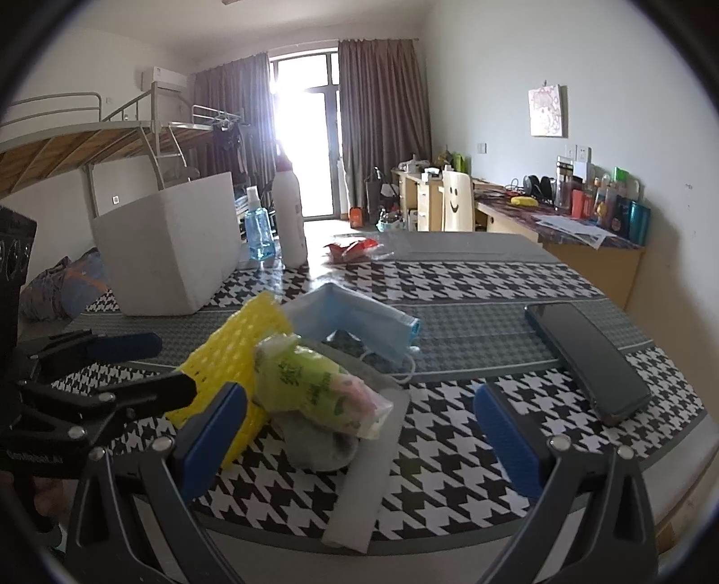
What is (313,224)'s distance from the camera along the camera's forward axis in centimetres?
369.6

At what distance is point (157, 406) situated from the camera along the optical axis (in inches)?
3.58

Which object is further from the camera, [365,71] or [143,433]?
[365,71]

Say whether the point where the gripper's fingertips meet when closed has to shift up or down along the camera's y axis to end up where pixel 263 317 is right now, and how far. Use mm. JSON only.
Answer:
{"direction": "up", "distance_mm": 29}

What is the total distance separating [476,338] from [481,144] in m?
2.269

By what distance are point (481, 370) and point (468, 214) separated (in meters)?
0.950

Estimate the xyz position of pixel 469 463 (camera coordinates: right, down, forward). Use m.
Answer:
(0.067, 0.096, 0.139)

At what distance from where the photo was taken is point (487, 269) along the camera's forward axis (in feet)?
1.249

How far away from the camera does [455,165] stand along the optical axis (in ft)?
7.687

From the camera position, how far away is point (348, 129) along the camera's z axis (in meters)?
3.149

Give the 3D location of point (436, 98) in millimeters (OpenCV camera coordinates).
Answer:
(950, -2575, 2603)

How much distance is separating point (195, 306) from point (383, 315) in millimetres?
242

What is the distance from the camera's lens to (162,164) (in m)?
1.449

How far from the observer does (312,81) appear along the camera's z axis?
289.5 centimetres

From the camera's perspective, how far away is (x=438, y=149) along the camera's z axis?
2.949 meters

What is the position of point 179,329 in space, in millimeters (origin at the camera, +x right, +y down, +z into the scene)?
(-218, 29, 283)

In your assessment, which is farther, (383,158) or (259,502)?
(383,158)

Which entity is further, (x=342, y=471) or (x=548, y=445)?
(x=342, y=471)

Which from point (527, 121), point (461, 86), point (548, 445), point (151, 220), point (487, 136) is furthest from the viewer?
point (461, 86)

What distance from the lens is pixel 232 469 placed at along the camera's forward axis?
140mm

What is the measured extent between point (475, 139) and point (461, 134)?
34.1 centimetres

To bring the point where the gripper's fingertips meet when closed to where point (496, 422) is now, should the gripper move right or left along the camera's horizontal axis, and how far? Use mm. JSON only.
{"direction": "right", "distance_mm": 47}

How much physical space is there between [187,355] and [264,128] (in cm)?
392.1

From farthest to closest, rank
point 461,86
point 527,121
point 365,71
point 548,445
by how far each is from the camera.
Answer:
point 365,71 → point 461,86 → point 527,121 → point 548,445

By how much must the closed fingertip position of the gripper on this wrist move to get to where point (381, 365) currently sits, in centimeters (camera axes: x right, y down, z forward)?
(1.7, 1.2, 9.3)

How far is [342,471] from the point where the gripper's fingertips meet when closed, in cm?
6.4

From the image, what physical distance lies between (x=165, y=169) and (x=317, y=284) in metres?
2.103
